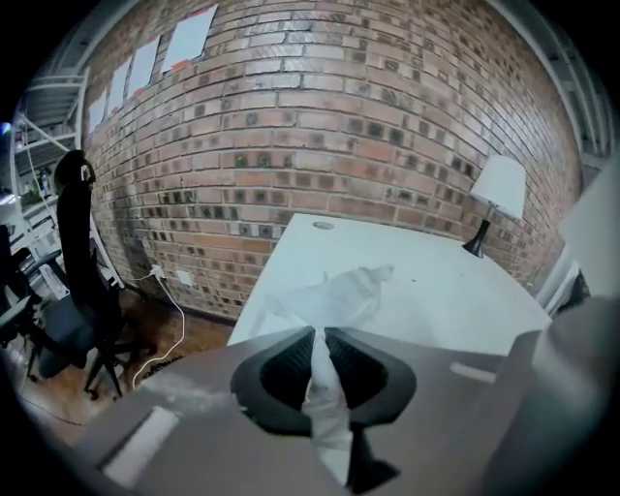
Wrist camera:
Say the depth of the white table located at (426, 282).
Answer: 9 in
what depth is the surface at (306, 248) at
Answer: 11 in
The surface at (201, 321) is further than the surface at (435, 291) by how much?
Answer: 24 in
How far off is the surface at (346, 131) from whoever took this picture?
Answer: 14 in
